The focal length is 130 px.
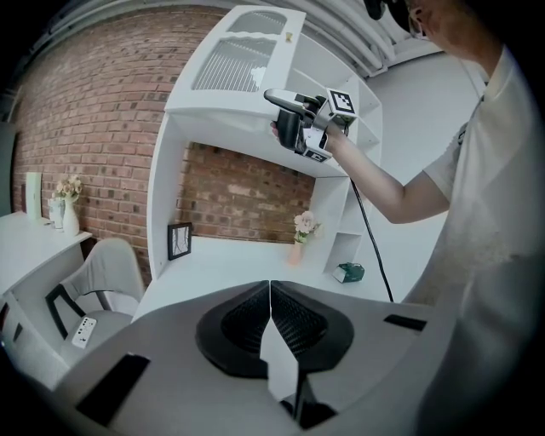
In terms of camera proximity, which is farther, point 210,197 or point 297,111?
point 210,197

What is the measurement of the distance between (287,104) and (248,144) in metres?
0.269

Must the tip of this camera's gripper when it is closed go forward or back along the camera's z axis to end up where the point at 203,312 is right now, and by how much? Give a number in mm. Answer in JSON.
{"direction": "back", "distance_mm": 57}

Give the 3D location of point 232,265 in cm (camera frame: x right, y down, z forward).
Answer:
(-17.3, 21.4, 55.2)

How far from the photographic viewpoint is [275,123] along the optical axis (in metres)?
0.259

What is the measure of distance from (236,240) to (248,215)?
0.155 metres

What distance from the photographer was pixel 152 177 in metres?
0.260

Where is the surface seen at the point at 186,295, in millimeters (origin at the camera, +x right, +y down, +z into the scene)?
(-255, 236, 319)

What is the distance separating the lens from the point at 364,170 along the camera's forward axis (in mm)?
238

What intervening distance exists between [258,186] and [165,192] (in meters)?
0.448

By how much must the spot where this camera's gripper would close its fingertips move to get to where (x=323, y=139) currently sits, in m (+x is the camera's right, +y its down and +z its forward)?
(0.102, -0.219, 0.122)

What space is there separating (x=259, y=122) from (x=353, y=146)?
0.843ft

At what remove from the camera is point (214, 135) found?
393 millimetres

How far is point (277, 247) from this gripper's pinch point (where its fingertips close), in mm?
618

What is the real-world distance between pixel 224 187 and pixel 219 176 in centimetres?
6.1

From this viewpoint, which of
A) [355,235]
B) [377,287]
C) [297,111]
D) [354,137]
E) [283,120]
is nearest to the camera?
[297,111]

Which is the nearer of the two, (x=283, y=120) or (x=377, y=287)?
(x=283, y=120)

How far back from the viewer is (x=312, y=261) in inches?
26.23

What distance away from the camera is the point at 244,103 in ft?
0.944

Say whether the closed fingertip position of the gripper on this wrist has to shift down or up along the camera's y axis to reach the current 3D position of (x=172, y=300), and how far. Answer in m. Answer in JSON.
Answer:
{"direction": "down", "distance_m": 0.183}

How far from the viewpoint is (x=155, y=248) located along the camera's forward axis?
1.039 feet

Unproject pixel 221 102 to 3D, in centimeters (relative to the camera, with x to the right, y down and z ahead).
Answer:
(-13.1, -31.4, 26.6)

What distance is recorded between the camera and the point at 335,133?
22.9 cm

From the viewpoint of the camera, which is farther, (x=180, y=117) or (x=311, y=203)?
(x=311, y=203)

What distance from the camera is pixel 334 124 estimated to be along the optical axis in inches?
8.91

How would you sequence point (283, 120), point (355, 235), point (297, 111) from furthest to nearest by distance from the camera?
point (355, 235) > point (283, 120) > point (297, 111)

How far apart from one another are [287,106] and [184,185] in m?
0.570
